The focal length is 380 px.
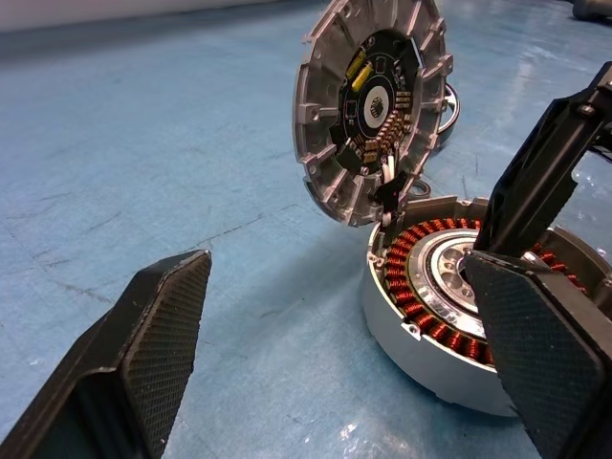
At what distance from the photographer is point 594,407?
61 mm

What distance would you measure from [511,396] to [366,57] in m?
0.109

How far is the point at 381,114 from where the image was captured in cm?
14.4

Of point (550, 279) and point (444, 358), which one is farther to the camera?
point (444, 358)

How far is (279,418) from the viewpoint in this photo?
0.415ft

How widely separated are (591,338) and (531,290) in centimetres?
1.5

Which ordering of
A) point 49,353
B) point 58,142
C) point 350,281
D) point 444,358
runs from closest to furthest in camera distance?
point 444,358, point 49,353, point 350,281, point 58,142

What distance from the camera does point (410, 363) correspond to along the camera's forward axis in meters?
0.125

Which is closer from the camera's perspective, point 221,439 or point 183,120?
point 221,439

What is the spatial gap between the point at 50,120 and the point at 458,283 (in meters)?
0.298

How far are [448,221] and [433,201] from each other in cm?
1.1

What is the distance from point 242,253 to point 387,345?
84mm

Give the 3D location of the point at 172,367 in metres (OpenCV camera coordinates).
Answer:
(-0.028, 0.028, 0.077)

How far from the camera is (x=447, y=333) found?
4.97 inches

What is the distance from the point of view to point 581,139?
0.116 m

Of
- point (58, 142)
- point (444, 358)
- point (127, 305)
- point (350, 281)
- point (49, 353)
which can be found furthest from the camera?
point (58, 142)

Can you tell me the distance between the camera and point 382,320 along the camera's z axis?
0.427ft

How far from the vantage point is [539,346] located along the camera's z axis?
2.87 inches

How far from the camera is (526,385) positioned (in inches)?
3.06

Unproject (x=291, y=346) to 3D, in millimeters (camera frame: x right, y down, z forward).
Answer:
(-6, 45, 148)

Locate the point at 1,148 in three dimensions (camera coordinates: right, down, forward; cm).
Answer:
(-19.7, -5.4, 24.1)

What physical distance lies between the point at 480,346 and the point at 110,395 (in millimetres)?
108

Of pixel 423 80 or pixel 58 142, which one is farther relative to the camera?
pixel 58 142
